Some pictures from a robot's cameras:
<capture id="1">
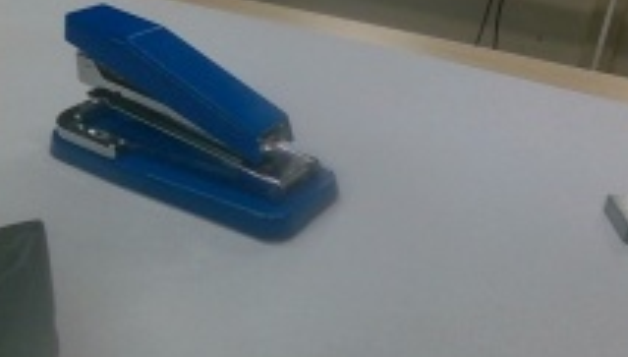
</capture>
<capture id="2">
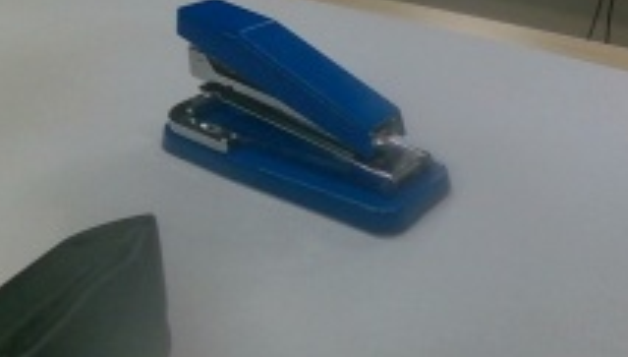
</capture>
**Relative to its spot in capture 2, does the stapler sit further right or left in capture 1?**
Left

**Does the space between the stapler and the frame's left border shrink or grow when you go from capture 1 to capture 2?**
Grow

